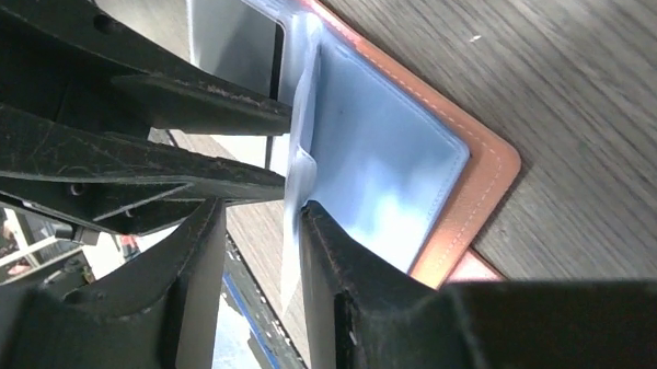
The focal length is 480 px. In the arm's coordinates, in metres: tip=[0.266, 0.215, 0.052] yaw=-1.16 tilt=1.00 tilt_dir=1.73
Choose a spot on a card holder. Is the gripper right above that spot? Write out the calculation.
Card holder: at (366, 135)
Going straight down, the gripper lands at: (349, 166)
Gap right in the picture ≈ 0.005 m
Gap up in the picture ≈ 0.016 m
Picture right, in the arm's axes = (cos(yaw), sin(yaw)) = (cos(-1.16), sin(-1.16)) = (0.399, -0.917)
Picture up, in the arm's axes = (-sin(yaw), cos(yaw)) = (0.917, 0.399)
Move = gap right · picture right + gap up · picture up = 0.005 · (0.399, -0.917) + 0.016 · (0.917, 0.399) = (0.017, 0.002) m
New position = tip + move = (0.266, 0.215) + (0.017, 0.002) = (0.283, 0.217) m
Length of the move = √(0.017² + 0.002²) = 0.017 m
Lined up (within 0.02 m)? 0.017 < 0.02, so yes
